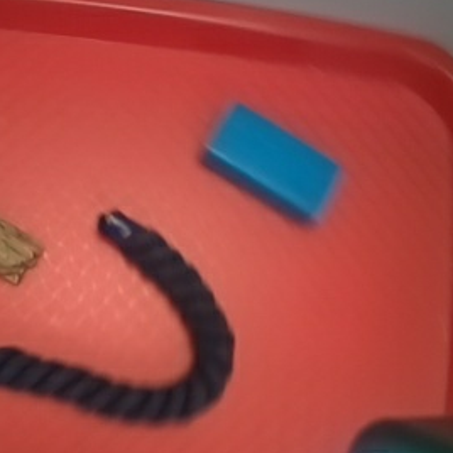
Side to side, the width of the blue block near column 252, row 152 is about 3.2 centimeters.
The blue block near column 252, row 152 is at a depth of 25.6 centimeters.
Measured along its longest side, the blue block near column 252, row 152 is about 6.1 centimeters.
